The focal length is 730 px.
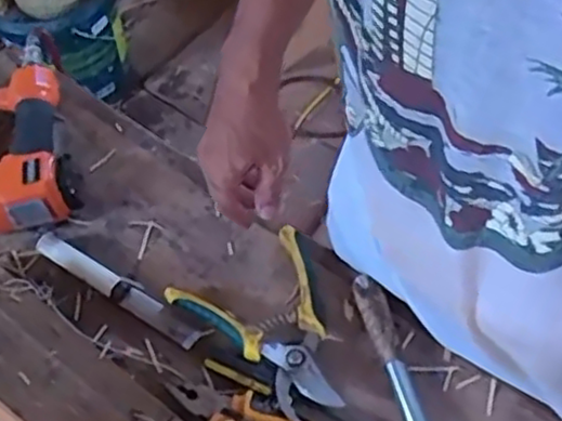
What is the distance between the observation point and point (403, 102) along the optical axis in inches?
12.97

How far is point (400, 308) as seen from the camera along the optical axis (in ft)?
2.248

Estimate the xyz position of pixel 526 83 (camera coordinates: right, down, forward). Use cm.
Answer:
(8.9, -4.6, 27.0)

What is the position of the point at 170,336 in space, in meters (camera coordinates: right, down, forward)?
(-0.102, 0.116, 0.672)

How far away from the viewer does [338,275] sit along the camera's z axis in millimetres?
707

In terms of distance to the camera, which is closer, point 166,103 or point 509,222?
point 509,222

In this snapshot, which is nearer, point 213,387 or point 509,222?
point 509,222

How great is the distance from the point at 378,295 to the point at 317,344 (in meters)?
0.072

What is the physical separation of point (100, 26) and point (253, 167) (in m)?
1.243

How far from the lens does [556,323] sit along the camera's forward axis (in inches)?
15.22

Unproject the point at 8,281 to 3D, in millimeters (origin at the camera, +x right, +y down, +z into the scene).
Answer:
(-256, 67, 676)

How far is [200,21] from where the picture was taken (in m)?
2.203

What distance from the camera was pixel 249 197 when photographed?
0.682 m

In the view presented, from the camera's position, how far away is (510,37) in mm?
261

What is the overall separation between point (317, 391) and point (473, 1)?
16.49 inches

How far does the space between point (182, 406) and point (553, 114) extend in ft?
1.453

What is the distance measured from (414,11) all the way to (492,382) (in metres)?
0.439

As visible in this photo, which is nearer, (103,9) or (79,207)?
(79,207)

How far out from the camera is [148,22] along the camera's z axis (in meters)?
2.145

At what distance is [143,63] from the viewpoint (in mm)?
2057

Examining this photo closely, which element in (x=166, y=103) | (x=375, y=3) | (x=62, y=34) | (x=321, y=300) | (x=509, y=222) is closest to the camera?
(x=375, y=3)

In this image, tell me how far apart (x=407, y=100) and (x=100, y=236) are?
0.482 m

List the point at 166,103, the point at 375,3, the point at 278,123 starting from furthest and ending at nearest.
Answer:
the point at 166,103, the point at 278,123, the point at 375,3
